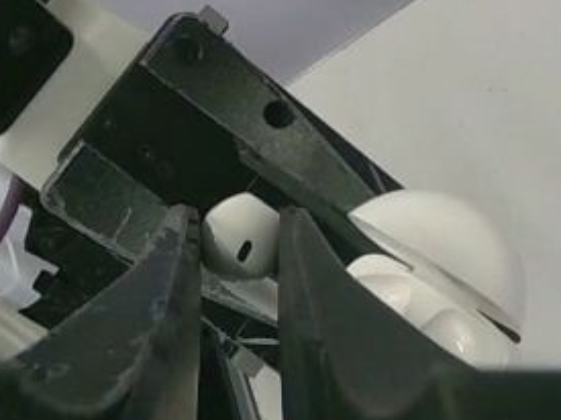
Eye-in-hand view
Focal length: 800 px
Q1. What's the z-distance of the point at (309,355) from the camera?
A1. 8.6cm.

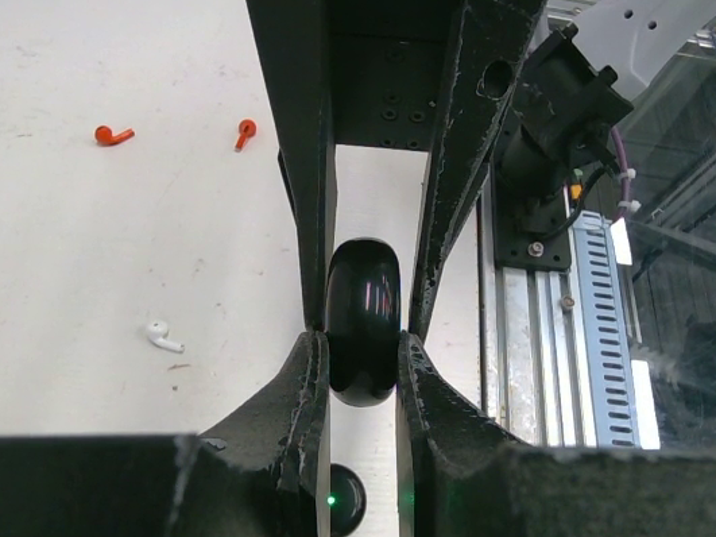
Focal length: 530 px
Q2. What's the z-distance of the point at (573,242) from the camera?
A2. 49.3cm.

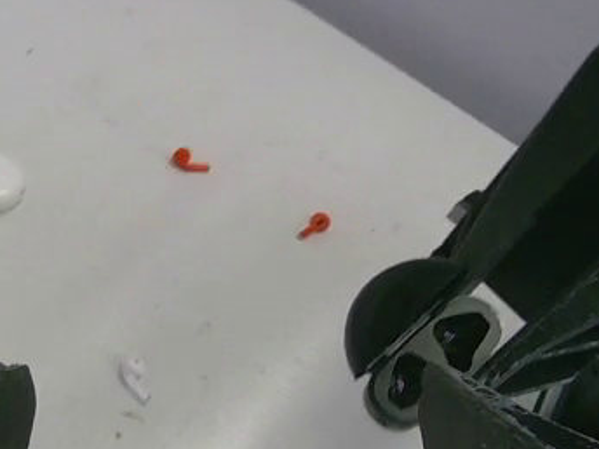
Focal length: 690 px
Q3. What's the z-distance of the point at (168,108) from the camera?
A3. 60.7cm.

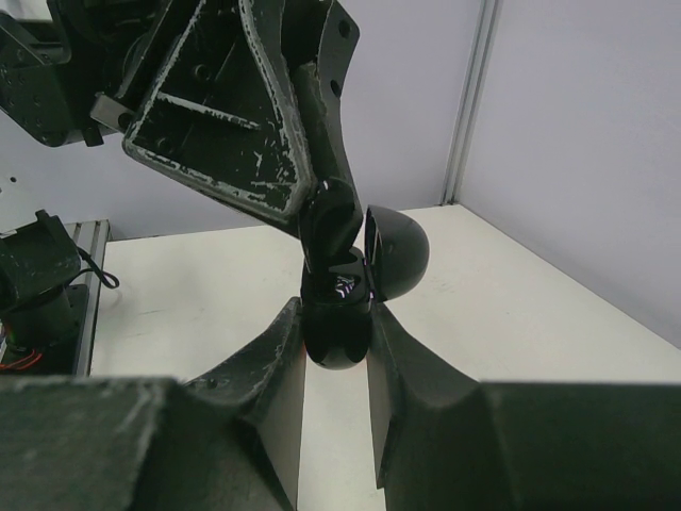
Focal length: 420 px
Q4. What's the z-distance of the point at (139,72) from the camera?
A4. 15.5cm.

